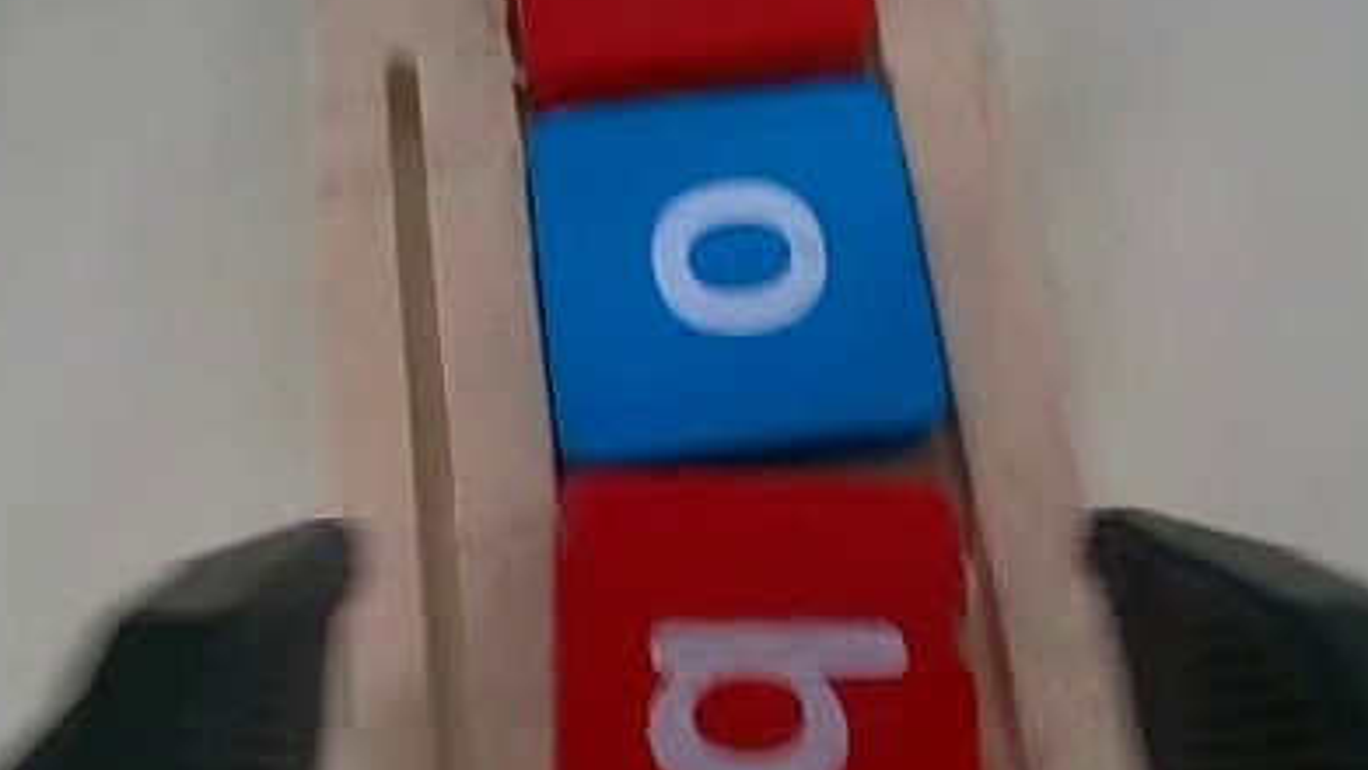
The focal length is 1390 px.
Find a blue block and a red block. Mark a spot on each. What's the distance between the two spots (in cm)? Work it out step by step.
Blue block: at (736, 306), depth ≈ 11.4 cm
Red block: at (767, 743), depth ≈ 10.1 cm
Gap across the image ≈ 3.3 cm
Depth gap = 11.4 - 10.1 = 1.3 cm
Straight-line distance = √(gap across the image² + depth gap²) = √(3.3² + 1.3²) = 3.5 cm
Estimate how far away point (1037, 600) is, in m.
0.114
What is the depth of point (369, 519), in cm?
11.9
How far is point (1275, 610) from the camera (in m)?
0.077
